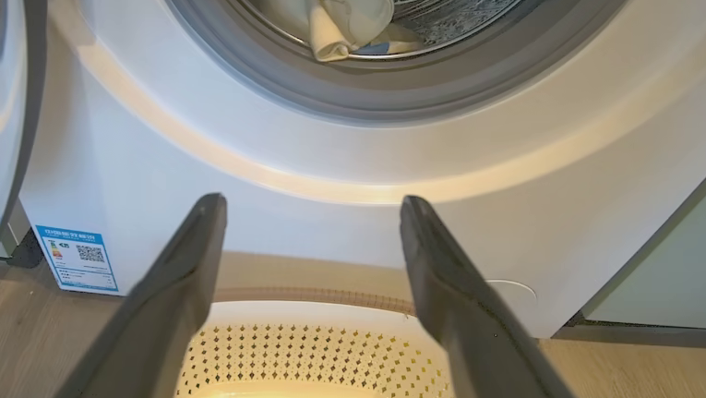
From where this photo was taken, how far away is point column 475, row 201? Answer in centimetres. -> 40
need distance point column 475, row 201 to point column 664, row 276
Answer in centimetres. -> 24
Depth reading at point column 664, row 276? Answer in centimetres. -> 48
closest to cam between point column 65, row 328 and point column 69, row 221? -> point column 69, row 221
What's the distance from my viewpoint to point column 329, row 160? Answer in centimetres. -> 38
